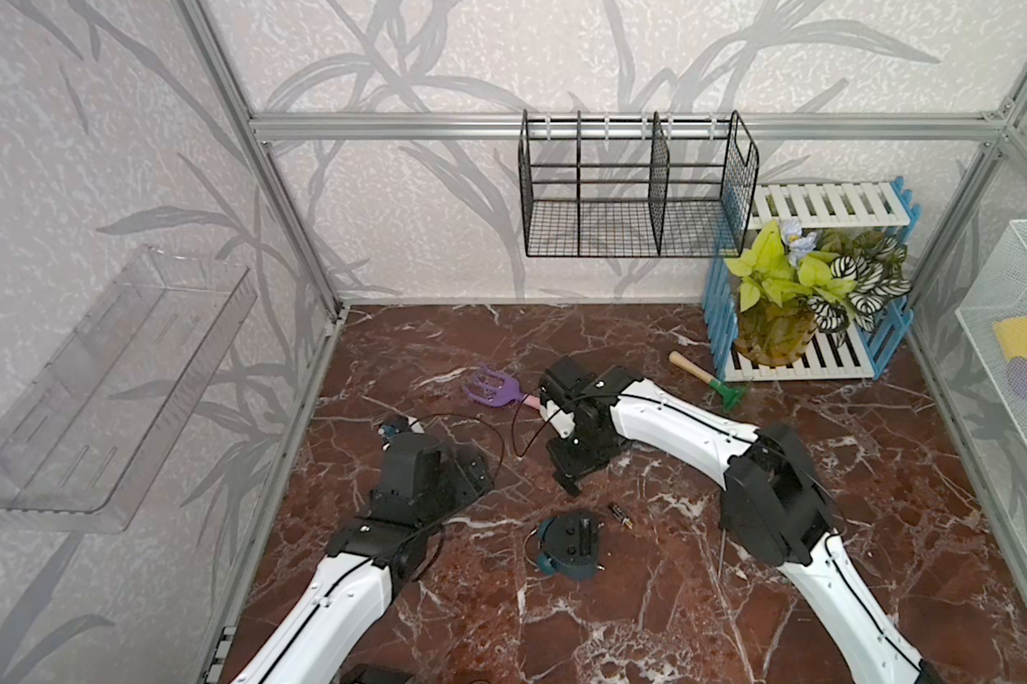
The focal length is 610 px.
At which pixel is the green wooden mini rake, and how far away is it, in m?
(729, 396), 1.088 m
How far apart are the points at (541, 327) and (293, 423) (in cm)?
48.8
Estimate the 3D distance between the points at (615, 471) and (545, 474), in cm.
11.4
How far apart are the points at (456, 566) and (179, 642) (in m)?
0.377
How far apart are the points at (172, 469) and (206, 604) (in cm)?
22.0
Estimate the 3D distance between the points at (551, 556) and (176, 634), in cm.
51.9
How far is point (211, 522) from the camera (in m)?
0.902
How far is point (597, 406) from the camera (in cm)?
74.8
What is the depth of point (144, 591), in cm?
77.3
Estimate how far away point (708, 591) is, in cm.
86.7
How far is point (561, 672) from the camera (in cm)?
80.0
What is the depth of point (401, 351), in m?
1.158
